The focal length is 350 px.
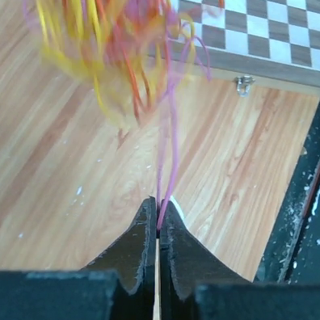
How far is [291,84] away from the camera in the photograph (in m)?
0.449

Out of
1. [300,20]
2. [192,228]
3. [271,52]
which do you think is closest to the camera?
[192,228]

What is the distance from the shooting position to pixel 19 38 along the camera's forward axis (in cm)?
38.9

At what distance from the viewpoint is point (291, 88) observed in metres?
0.458

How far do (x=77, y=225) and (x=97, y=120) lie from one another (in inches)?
4.59

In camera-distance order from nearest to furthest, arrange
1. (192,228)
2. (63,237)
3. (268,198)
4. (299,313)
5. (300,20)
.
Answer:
(299,313)
(63,237)
(192,228)
(268,198)
(300,20)

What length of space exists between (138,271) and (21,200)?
29.6 cm

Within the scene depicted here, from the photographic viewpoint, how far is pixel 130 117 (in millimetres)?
397

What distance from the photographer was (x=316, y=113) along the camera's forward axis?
0.472 m

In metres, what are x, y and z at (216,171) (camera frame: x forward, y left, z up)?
(0.405, -0.065, -0.014)

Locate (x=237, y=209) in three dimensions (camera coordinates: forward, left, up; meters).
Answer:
(0.399, -0.089, -0.057)

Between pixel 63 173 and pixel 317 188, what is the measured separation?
1.009 ft

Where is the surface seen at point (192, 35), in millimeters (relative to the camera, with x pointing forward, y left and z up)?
(420, -39, 149)

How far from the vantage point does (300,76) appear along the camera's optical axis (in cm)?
44.8

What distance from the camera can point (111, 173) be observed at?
373mm

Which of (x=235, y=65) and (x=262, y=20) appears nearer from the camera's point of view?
(x=235, y=65)

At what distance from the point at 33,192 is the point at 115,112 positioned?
0.123 metres

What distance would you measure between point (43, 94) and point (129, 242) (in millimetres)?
318

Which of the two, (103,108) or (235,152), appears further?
(235,152)

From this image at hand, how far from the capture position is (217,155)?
1.349 feet

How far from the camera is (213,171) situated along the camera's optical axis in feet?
1.328

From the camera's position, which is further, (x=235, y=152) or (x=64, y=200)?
(x=235, y=152)

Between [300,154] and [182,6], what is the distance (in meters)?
0.237
